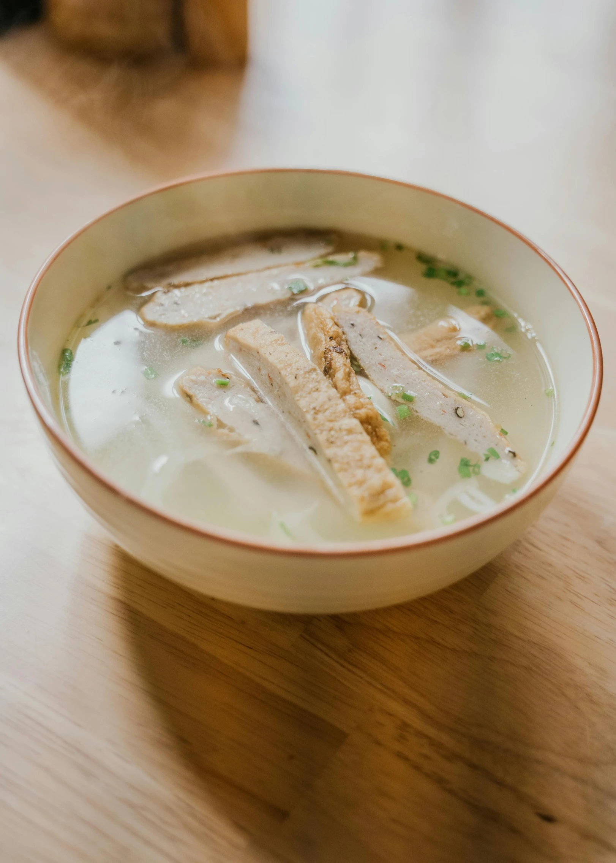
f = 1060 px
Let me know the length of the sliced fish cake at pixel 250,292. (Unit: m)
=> Around 0.082 m
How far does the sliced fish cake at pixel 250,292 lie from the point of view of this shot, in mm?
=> Around 357 mm
